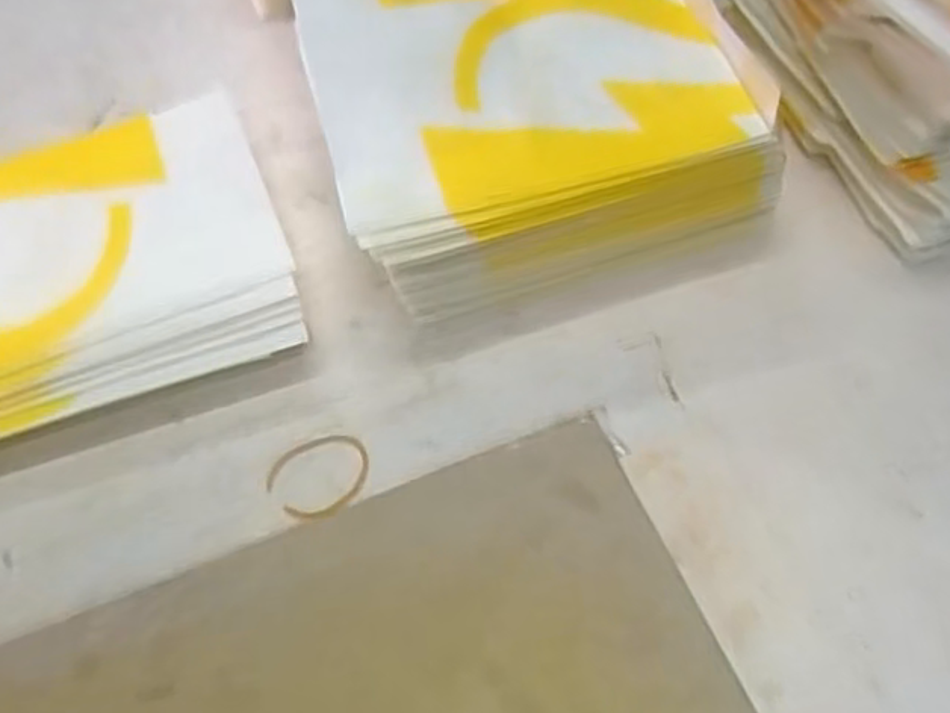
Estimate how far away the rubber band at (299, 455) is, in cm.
37.5
